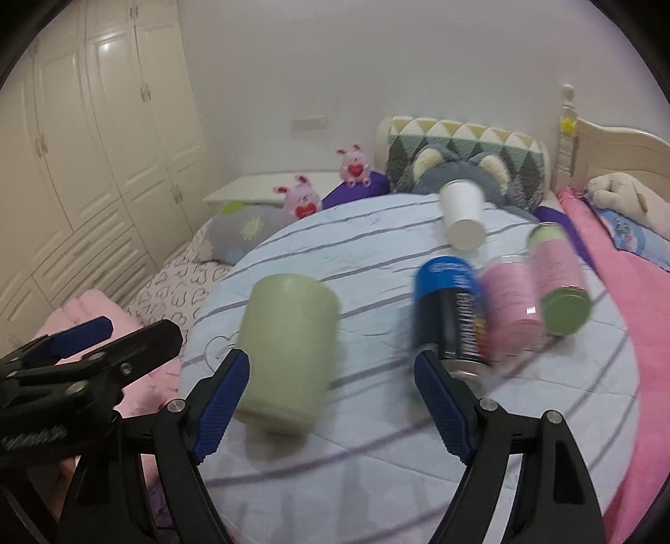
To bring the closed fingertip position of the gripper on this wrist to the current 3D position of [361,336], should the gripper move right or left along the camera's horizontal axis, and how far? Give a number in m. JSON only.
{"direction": "right", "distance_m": 0.027}

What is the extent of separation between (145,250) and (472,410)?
1.933 meters

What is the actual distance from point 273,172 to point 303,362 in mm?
1645

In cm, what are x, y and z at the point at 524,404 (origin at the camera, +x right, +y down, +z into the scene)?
(15.8, 9.7, 15.0)

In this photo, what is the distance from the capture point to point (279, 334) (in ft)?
0.540

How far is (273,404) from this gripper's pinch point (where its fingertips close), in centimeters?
4.8

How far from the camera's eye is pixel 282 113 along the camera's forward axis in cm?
122.4

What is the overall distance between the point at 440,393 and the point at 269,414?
99 mm

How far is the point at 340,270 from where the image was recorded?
1.019ft

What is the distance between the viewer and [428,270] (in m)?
0.211

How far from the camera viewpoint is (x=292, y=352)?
158 mm

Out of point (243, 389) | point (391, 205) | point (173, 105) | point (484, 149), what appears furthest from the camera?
point (173, 105)

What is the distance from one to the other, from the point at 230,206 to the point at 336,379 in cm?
127.5

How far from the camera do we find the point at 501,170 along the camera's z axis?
70.3cm

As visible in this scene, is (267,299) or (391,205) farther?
(391,205)

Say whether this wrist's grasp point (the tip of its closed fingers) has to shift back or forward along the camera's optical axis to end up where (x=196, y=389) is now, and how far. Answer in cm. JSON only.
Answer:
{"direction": "back", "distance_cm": 5.0}

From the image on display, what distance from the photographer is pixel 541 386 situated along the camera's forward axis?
15.6cm

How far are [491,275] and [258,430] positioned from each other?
0.238 meters

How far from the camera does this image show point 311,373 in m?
0.158

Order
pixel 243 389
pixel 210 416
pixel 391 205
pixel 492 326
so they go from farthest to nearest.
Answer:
pixel 391 205
pixel 492 326
pixel 243 389
pixel 210 416

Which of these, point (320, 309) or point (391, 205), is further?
point (391, 205)

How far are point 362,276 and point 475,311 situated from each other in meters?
0.152

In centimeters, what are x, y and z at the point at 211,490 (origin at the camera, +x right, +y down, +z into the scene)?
(-9.2, 15.8, 13.6)

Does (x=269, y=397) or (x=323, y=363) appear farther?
(x=323, y=363)

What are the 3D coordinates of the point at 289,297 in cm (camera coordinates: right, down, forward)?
(-3.0, 0.8, 18.2)

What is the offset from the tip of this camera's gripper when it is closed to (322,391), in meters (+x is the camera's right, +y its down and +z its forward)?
(-0.007, 0.034, 0.034)

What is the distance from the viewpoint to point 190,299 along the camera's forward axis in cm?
99.5
